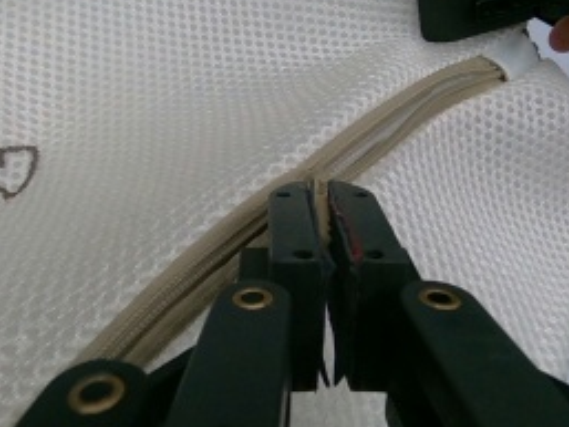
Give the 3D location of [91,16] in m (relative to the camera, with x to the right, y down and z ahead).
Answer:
(-0.075, -0.077, 0.182)

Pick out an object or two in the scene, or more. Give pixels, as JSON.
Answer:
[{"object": "mesh bag", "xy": [167, 98]}]

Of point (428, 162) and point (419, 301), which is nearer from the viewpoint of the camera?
point (419, 301)

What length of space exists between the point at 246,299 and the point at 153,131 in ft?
0.375

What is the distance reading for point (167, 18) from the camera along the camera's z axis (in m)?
0.185

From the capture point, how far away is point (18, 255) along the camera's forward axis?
11.9cm

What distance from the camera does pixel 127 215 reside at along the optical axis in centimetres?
12.5

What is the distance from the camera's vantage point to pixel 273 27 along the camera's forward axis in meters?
0.190

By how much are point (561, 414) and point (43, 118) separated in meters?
0.176

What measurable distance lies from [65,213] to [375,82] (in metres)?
0.111

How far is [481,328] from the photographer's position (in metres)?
0.065

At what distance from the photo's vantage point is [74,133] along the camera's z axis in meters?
0.171

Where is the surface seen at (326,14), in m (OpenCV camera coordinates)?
(0.017, -0.081, 0.193)

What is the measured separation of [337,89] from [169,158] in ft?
0.205

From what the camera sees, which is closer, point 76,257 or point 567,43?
point 76,257

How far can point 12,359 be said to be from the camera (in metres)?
0.093

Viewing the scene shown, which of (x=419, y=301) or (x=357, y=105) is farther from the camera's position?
(x=357, y=105)

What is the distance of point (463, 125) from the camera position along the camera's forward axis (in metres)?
0.170
